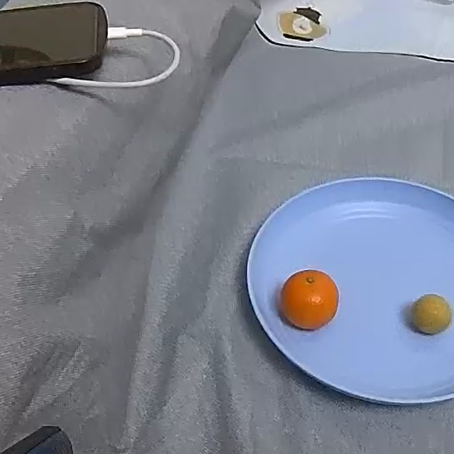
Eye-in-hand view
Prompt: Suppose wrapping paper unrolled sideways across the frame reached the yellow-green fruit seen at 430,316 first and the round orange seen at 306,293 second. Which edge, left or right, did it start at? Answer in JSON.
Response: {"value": "right"}

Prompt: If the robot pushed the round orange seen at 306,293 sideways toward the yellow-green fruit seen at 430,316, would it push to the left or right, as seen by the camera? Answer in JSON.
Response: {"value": "right"}

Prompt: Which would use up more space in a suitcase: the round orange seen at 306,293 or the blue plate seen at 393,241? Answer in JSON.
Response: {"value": "the blue plate"}

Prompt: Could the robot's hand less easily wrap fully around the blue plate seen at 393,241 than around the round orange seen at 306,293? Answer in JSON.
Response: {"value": "yes"}

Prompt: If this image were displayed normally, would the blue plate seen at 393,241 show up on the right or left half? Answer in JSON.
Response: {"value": "right"}

